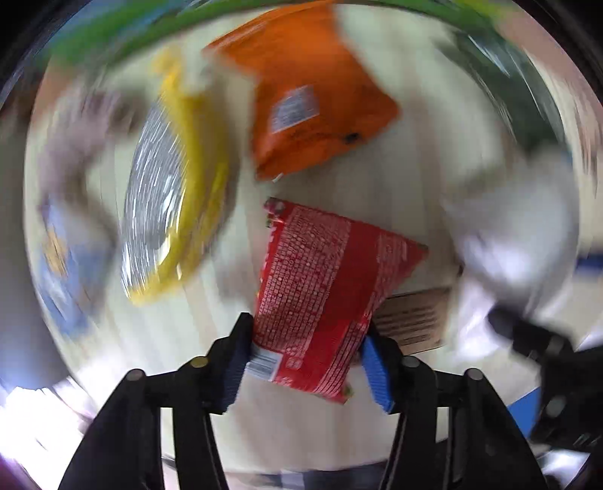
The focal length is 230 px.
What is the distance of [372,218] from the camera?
12.1cm

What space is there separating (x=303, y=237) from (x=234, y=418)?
17.7cm

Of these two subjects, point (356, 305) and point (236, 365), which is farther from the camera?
point (356, 305)

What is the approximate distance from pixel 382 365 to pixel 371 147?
106 mm

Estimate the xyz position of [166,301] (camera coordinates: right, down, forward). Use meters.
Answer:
(-0.097, 0.032, 0.142)

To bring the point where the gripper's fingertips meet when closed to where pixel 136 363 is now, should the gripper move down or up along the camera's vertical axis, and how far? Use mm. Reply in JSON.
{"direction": "down", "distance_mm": 68}

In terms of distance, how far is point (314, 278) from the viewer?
99 mm

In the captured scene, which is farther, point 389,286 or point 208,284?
point 208,284

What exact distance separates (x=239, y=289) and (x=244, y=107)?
0.109 metres

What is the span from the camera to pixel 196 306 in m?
0.141

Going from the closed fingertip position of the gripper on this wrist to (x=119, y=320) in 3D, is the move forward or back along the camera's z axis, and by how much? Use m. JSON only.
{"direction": "forward", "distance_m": 0.021}

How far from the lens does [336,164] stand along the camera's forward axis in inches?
4.54

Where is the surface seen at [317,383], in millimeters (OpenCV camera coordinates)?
(7, 64, 104)

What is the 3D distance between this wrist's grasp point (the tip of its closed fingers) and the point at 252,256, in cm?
4.5

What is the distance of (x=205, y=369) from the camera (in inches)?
2.61

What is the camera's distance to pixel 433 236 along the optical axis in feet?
0.395

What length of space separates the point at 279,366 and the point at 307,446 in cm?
14.6

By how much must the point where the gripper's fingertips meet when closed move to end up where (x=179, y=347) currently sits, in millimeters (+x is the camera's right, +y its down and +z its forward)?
(-96, 36, 20)

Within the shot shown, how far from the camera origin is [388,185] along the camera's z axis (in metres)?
0.116

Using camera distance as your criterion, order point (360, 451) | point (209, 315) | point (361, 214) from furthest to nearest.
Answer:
point (360, 451) > point (209, 315) > point (361, 214)

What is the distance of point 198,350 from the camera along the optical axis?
149mm

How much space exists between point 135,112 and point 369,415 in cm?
30.5

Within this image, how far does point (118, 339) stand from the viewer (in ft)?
0.516

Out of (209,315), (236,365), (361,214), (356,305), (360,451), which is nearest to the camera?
(236,365)

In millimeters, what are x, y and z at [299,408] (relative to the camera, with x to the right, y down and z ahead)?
(-3, 120, 154)

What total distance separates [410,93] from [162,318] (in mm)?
226
